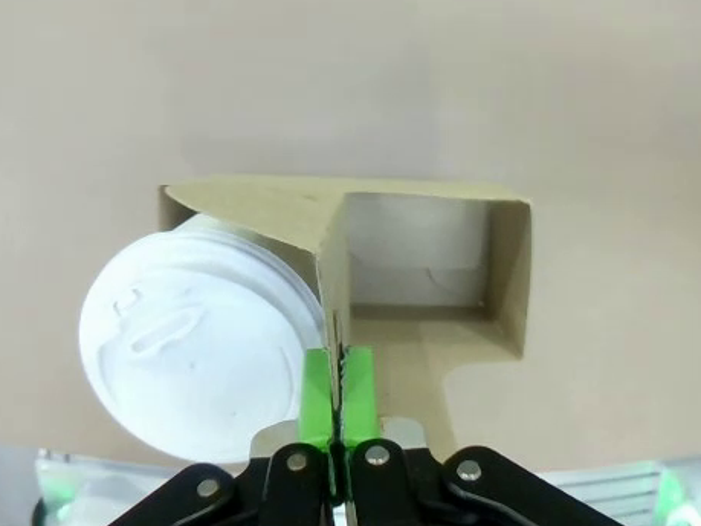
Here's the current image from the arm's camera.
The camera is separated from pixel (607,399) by 46.8 centimetres.
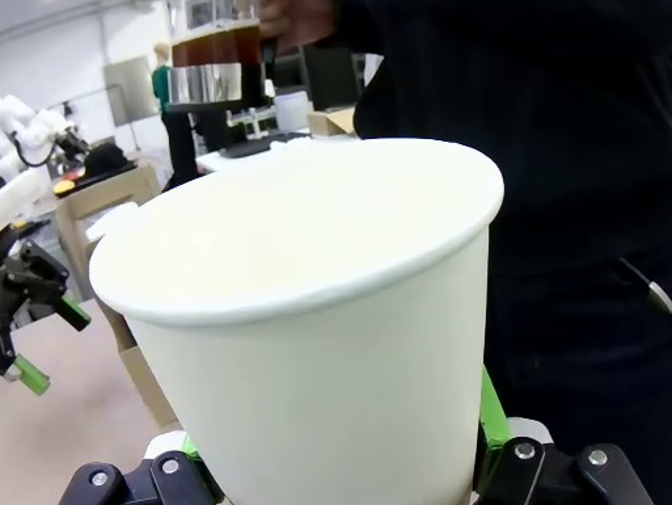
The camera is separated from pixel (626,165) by 27.4 centimetres.
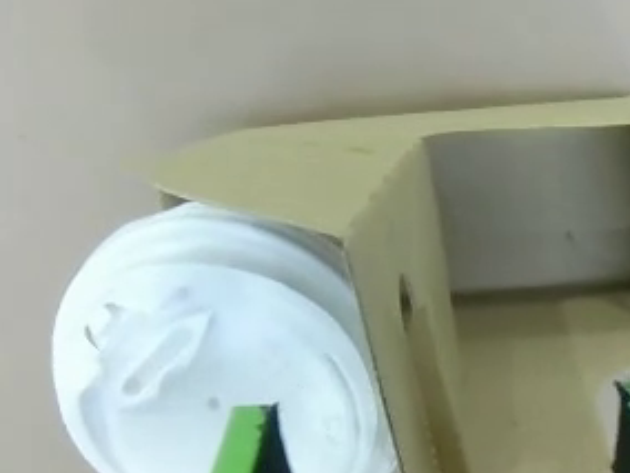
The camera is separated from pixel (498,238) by 34.0 centimetres.
